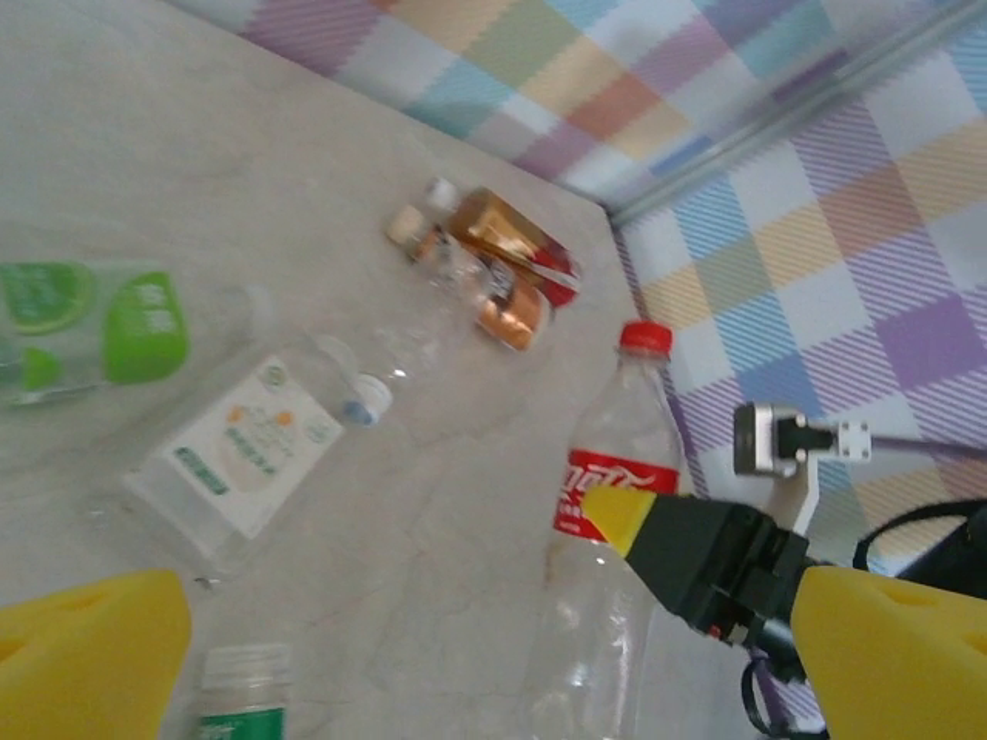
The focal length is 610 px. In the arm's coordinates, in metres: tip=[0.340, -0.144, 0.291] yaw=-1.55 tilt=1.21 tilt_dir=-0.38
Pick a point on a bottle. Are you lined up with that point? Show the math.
Bottle: at (583, 666)
Going straight down, the gripper lands at: (25, 710)
Offset right in the picture ≈ 0.217 m
Offset up in the picture ≈ 0.024 m
Picture right, in the arm's axes = (cos(yaw), sin(yaw)) = (cos(-1.55), sin(-1.55)) = (0.021, -1.000)
Picture up, in the arm's axes = (-sin(yaw), cos(yaw)) = (1.000, 0.021)
Move = offset right * picture right + offset up * picture up = 0.217 * (0.021, -1.000) + 0.024 * (1.000, 0.021) = (0.029, -0.216) m
Target = tip + move = (0.340, -0.144) + (0.029, -0.216) = (0.369, -0.360) m
Distance to move = sqrt(0.029^2 + (-0.216)^2) = 0.218 m
Lined up (within 0.02 m)? 0.218 >= 0.02, so no
